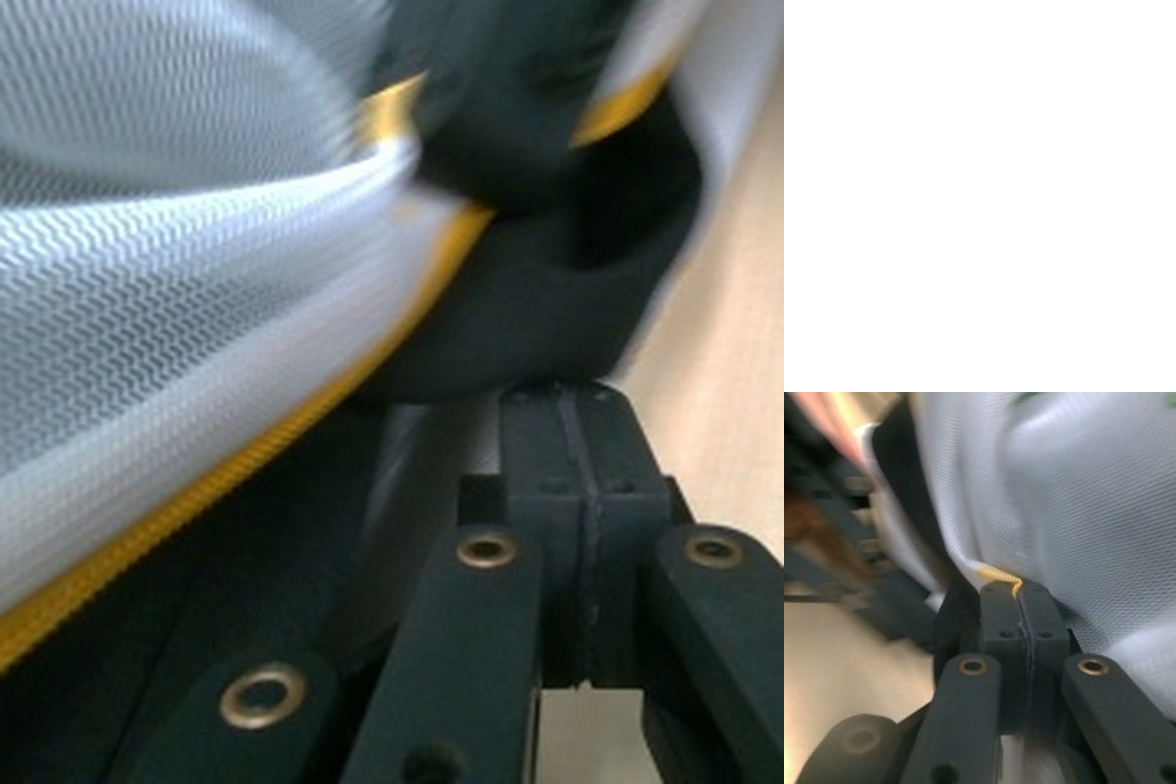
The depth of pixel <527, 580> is sixty-seven millimetres.
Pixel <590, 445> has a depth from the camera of eighty-eight millimetres.
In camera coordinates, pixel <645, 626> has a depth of seventy-six millimetres.
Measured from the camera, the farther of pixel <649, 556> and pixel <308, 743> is pixel <649, 556>.
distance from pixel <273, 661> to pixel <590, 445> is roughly forty-six millimetres
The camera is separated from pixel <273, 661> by sixty-three millimetres.
